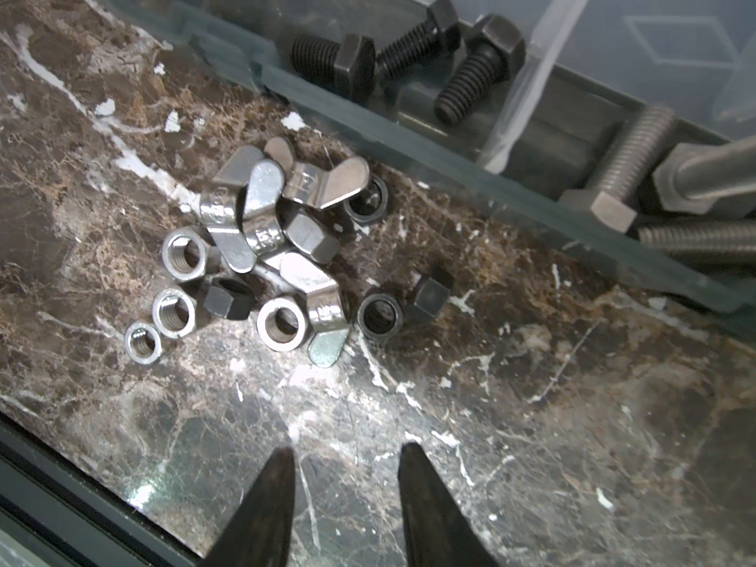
<question>A list of the two items meant to run from left to right was accidentally written right to left. Which item heads that mistaken list, the black nut at (230, 300) or the black hex-headed metal bolt at (494, 40)?</question>
<answer>the black hex-headed metal bolt</answer>
<question>In a coordinate system for this image where y increases upward, would the black nut at (230, 300) get a lower y value than the black hex-headed metal bolt at (494, 40)?</question>
<answer>yes</answer>
<question>With x increasing rightward in the image, would sorting the list [the black hex-headed metal bolt at (494, 40), the black nut at (230, 300)] by descending x leave it unchanged?</question>
<answer>yes</answer>
